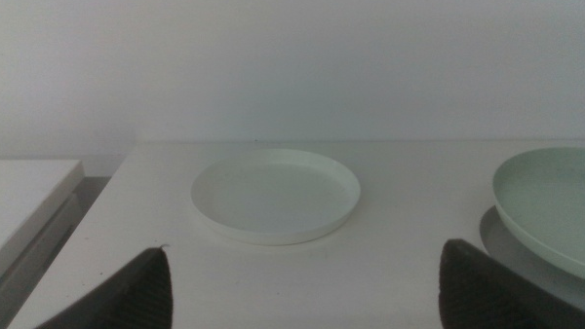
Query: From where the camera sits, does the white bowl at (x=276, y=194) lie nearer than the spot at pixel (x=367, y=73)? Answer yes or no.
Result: yes
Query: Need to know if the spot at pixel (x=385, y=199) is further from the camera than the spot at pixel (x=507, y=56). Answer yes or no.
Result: no
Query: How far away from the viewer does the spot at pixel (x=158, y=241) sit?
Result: 425 millimetres
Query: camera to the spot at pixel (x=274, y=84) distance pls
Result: 596 millimetres
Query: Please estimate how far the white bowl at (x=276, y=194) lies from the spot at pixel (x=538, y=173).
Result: 315 millimetres
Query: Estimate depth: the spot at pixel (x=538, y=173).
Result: 533 millimetres
